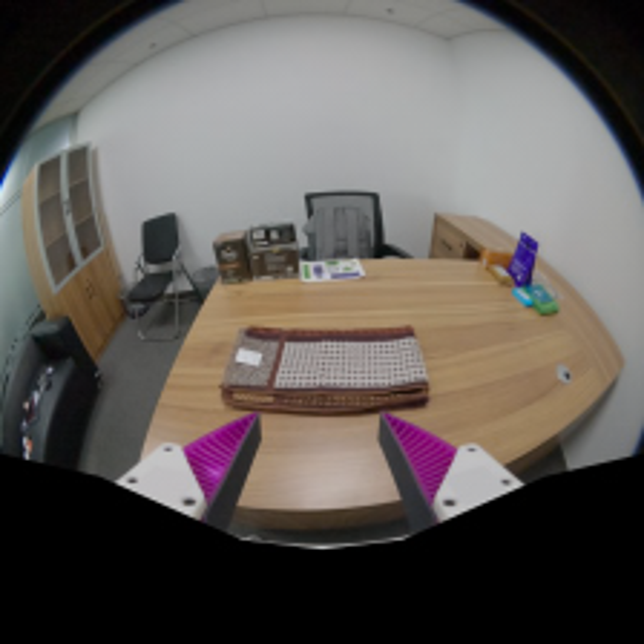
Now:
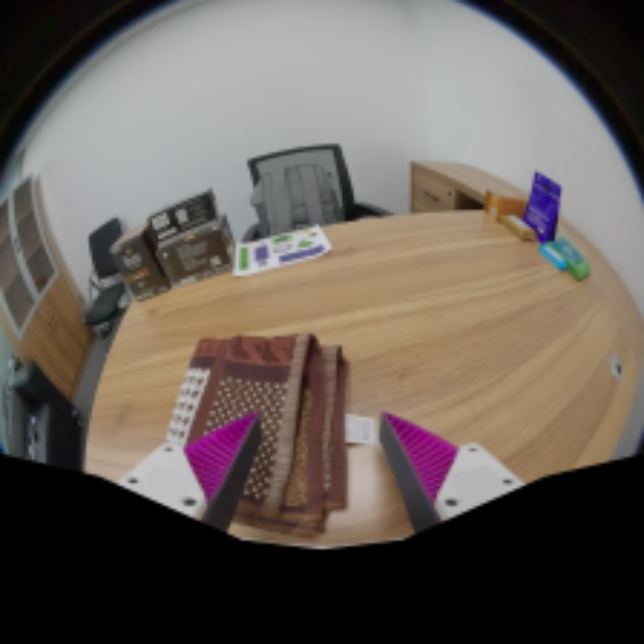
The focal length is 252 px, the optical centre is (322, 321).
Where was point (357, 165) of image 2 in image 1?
[391, 209]
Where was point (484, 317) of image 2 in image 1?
[451, 324]
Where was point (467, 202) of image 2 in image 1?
[472, 253]
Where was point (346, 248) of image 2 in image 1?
[374, 276]
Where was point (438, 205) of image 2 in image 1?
[450, 253]
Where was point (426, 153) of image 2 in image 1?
[452, 205]
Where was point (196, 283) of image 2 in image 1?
[273, 280]
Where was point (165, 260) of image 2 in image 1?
[254, 260]
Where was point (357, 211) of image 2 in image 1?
[385, 250]
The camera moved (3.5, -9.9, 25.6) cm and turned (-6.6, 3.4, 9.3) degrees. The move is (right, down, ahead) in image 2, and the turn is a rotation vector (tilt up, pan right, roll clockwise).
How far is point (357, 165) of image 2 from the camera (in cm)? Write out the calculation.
Same point in image 1: (391, 209)
Lens distortion: too large to triangulate
Depth by eye: about 142.8 cm
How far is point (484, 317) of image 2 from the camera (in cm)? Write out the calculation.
Same point in image 1: (451, 324)
Lens distortion: too large to triangulate
Depth by eye: about 31.2 cm
